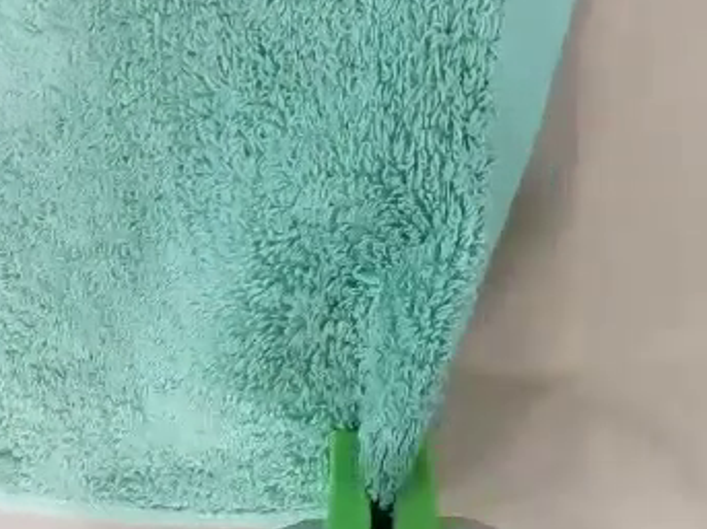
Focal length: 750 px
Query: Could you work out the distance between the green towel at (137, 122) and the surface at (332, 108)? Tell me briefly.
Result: Looks like 3.8 cm.
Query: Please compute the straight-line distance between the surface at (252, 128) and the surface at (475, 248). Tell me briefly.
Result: 4.6 cm
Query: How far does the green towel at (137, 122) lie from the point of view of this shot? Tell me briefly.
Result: It's roughly 13.6 cm from the lens.
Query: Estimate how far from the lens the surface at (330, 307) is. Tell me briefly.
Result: It's 14.3 cm away.
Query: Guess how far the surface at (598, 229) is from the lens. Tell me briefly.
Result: Looks like 13.1 cm.
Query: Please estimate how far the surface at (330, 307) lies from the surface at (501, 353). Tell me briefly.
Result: About 3.4 cm.
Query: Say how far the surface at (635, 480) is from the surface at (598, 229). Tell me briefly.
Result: It comes to 5.9 cm.
